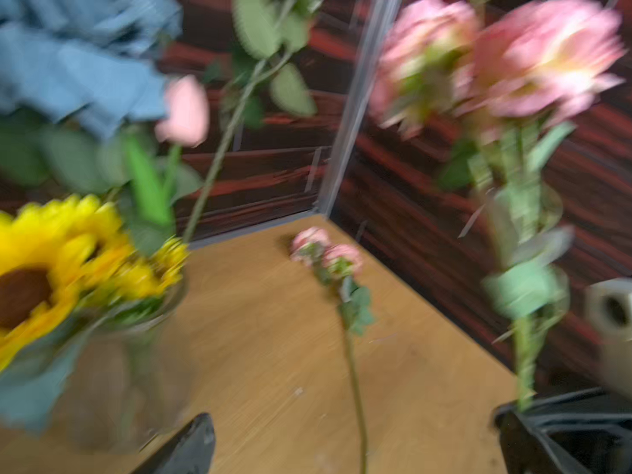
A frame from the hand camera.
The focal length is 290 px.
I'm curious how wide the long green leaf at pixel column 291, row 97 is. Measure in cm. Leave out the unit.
3.3
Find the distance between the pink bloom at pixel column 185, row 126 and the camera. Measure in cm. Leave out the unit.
21.4
